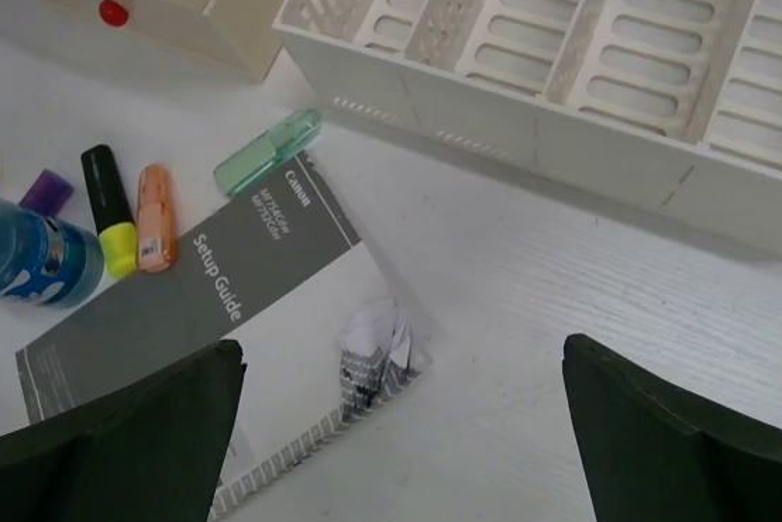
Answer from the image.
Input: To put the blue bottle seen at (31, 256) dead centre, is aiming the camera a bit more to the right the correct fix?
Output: No.
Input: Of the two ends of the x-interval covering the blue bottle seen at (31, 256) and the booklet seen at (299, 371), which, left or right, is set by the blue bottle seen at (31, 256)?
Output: Left.
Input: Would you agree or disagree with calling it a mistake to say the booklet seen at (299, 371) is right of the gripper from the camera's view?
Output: Agree.
